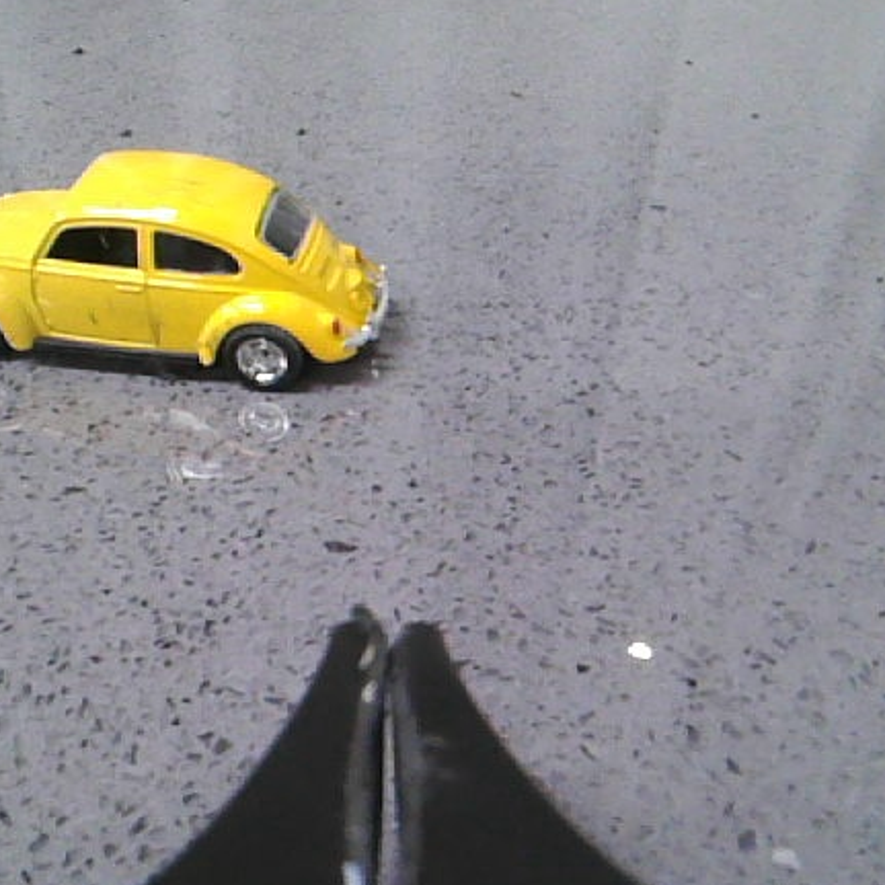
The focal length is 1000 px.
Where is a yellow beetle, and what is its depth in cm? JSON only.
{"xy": [169, 253], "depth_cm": 22.0}
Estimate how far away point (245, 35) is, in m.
0.44
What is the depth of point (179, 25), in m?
0.45
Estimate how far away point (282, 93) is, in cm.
38.8
